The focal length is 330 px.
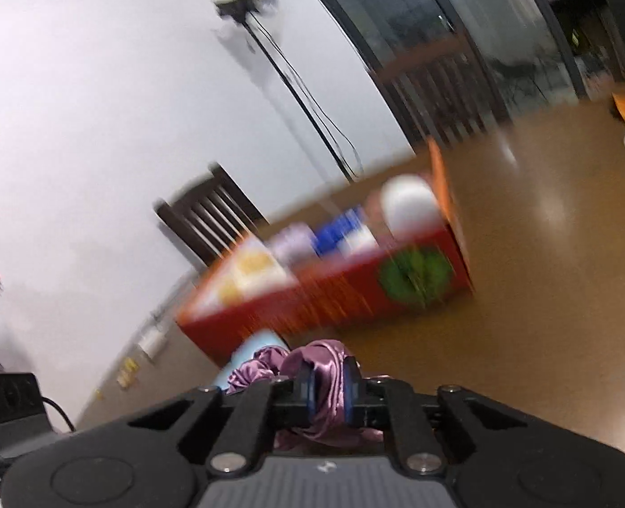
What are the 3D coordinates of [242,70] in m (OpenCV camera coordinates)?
(-0.428, -1.107, 1.756)

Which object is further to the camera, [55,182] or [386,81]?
[386,81]

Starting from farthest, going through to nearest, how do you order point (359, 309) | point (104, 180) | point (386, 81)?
point (386, 81), point (104, 180), point (359, 309)

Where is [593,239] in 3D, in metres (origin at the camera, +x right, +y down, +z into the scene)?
(0.226, -0.019, 0.197)

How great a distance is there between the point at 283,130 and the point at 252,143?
1.254 ft

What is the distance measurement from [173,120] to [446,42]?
1.060m

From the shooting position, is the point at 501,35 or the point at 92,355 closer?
the point at 92,355

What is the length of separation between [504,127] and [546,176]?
0.834 feet

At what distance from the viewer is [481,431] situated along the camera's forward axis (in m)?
0.060

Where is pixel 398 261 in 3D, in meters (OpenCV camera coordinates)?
(0.064, 0.005, 0.243)

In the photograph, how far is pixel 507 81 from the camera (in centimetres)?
163.1

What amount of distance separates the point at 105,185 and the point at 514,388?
1070 mm

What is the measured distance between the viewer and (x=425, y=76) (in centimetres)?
111.5

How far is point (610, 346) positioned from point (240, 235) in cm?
117.2

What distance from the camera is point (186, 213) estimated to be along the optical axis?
1.026m

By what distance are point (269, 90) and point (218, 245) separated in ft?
4.002

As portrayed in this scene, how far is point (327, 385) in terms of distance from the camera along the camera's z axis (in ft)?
0.397

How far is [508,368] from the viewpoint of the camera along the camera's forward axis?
0.170 metres

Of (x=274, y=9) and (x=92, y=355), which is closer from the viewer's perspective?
(x=92, y=355)

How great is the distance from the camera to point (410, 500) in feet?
0.137

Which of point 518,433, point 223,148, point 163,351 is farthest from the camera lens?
point 223,148

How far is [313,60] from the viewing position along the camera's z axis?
66.71 inches

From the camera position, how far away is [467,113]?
1.152m
